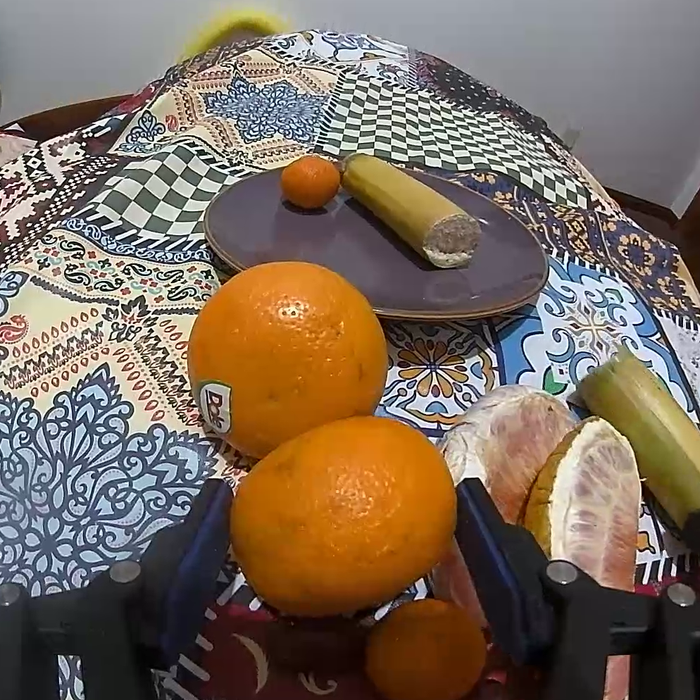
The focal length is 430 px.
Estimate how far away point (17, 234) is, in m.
0.196
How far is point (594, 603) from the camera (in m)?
0.062
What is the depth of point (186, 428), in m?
0.149
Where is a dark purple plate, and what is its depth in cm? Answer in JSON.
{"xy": [248, 222], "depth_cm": 22.5}
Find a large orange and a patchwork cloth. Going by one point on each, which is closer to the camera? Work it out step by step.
Large orange: at (287, 350), depth ≈ 11.9 cm
Patchwork cloth: at (25, 308), depth ≈ 15.6 cm
Depths: 11.9 < 15.6
Closer to the camera: large orange
